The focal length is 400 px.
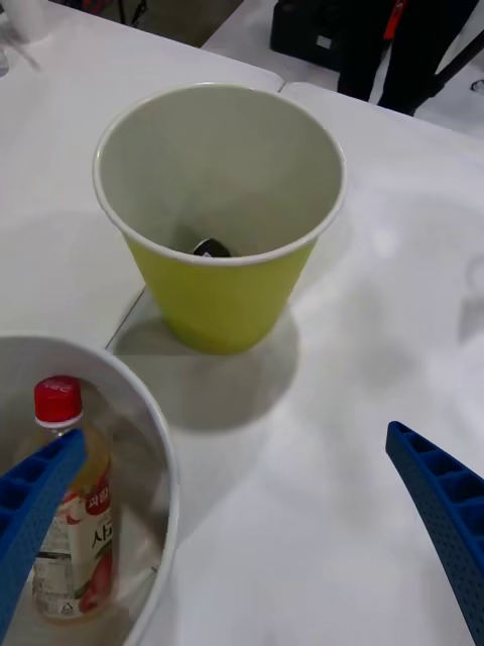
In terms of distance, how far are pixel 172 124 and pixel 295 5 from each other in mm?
2225

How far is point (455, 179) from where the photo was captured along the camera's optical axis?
0.650 meters

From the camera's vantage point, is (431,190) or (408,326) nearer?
(408,326)

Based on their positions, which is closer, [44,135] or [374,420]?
[374,420]

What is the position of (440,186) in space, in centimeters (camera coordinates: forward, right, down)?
(64.2, 32.5, -22.6)

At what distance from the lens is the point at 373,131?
2.283ft

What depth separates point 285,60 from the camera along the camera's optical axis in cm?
220.0

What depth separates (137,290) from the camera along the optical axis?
52.9 cm

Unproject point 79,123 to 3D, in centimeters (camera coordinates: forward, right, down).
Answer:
(66.9, -27.5, -34.3)

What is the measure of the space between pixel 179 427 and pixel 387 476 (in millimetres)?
237

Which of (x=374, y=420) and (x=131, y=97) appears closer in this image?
(x=374, y=420)

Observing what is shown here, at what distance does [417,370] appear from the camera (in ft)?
1.616

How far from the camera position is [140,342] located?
0.495 metres

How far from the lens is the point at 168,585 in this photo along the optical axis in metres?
0.380

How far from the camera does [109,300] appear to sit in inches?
20.49

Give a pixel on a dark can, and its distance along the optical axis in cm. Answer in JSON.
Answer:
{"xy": [210, 246], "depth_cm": 49.7}

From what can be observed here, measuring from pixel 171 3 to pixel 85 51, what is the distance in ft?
7.138

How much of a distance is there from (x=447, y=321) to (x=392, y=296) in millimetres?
78
